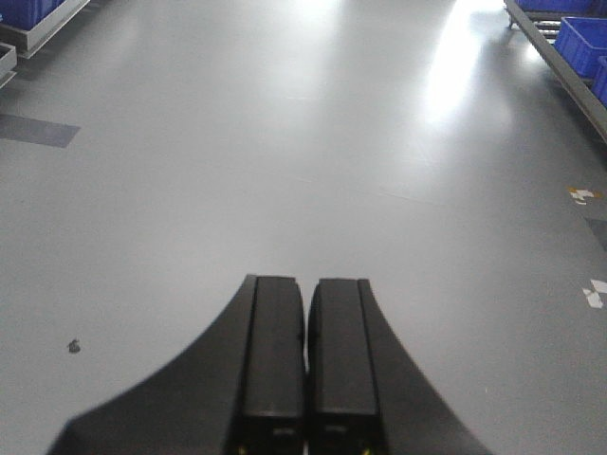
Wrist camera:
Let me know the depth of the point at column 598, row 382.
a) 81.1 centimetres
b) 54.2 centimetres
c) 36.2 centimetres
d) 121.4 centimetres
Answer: d)
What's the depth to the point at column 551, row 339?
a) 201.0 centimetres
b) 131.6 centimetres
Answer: b)
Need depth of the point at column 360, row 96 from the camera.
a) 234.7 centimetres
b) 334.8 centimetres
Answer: a)
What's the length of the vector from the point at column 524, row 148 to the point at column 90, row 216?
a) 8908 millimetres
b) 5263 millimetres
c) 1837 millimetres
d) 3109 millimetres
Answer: c)
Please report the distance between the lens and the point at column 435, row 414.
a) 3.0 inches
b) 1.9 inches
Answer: a)
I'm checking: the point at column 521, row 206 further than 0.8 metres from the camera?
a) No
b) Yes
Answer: b)
